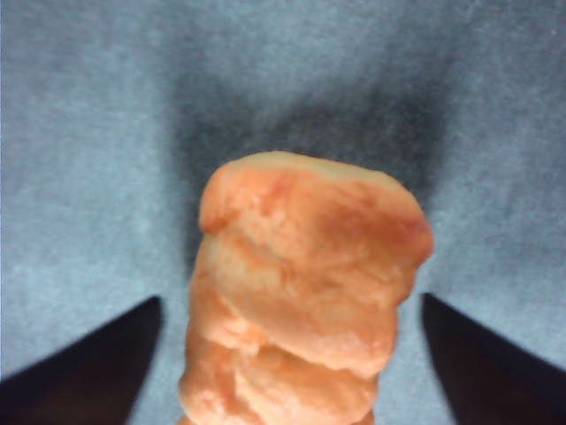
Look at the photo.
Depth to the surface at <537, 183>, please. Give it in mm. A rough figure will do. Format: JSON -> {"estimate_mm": 119}
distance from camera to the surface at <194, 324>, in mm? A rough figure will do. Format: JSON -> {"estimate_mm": 103}
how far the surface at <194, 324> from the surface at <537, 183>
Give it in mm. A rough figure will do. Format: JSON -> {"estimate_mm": 106}
